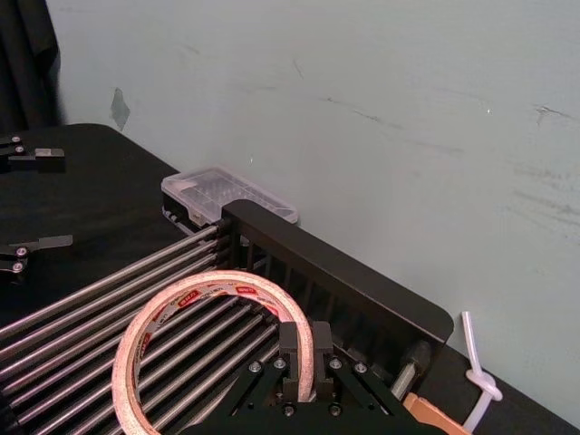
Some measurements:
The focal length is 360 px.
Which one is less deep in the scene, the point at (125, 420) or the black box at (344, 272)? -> the point at (125, 420)
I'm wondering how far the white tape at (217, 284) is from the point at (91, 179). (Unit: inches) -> roughly 16.4 in
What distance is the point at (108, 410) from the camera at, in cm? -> roughly 23.5 cm
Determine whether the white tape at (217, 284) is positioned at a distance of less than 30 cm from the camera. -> yes
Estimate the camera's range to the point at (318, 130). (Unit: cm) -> roughly 36.5 cm
